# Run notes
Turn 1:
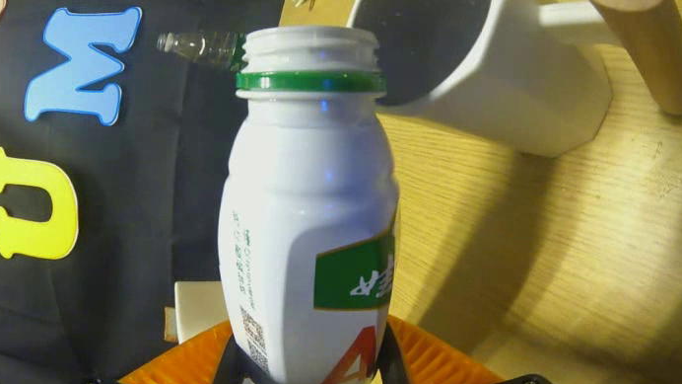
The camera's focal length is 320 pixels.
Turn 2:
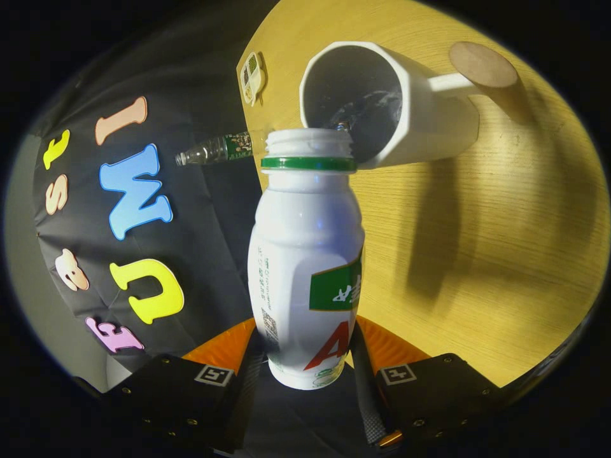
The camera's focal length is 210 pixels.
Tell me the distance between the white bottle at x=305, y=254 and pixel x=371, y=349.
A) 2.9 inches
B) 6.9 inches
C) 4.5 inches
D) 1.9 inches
A)
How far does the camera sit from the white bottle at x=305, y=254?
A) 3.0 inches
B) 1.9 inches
A)
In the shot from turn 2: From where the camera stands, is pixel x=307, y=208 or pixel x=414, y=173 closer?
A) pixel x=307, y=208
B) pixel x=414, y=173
A)
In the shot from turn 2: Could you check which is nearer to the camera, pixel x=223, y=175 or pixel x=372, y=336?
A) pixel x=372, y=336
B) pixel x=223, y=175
A)
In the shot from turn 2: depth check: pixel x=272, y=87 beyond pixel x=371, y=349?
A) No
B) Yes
B)
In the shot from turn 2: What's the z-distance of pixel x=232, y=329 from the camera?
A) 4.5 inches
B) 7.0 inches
A)
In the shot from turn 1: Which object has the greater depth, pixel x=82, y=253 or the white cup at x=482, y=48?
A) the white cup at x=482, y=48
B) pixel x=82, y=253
B)
